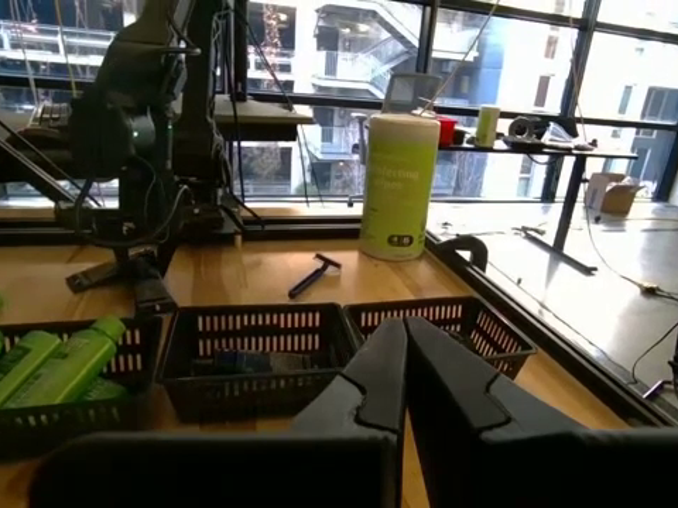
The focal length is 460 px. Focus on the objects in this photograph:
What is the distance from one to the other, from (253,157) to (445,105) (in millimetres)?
1618

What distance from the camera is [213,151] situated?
2.250 feet

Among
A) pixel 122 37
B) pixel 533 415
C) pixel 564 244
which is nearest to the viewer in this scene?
pixel 533 415

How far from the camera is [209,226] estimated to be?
0.72 m

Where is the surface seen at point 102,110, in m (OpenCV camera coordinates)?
(-0.224, -0.136, 0.447)

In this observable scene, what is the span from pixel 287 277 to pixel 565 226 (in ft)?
10.10

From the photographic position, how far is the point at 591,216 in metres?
4.13

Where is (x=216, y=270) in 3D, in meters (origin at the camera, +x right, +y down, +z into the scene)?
(-0.165, 0.022, 0.634)

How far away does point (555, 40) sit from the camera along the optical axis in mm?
3736

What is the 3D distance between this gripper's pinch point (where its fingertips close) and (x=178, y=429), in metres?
0.31

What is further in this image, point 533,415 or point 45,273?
point 45,273

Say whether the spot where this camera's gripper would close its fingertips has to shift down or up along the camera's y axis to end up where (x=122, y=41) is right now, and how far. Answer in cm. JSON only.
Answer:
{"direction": "up", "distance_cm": 24.9}

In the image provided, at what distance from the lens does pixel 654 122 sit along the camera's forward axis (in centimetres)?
438.5

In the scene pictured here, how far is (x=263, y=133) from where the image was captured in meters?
1.21

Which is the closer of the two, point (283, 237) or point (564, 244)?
point (283, 237)

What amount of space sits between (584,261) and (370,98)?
2.01 m

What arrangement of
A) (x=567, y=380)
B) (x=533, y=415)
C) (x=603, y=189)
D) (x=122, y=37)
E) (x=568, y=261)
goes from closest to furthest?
(x=533, y=415) < (x=567, y=380) < (x=122, y=37) < (x=568, y=261) < (x=603, y=189)

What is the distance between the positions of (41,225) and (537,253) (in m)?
3.16

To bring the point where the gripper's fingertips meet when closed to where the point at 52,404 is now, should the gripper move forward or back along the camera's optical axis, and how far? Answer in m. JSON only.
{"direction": "forward", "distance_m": 0.194}

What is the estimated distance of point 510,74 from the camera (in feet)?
12.32

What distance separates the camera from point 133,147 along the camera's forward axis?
0.48 metres

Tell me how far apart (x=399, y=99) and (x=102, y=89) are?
326.8 centimetres

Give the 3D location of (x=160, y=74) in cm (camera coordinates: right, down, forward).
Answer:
(-19.3, -19.5, 50.6)

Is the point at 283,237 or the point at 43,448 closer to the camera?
the point at 43,448

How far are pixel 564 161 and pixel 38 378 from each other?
450.6 cm

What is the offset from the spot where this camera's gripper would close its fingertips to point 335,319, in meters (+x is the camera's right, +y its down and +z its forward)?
(-0.020, 0.046, 0.345)

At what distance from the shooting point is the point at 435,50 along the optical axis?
140.80 inches
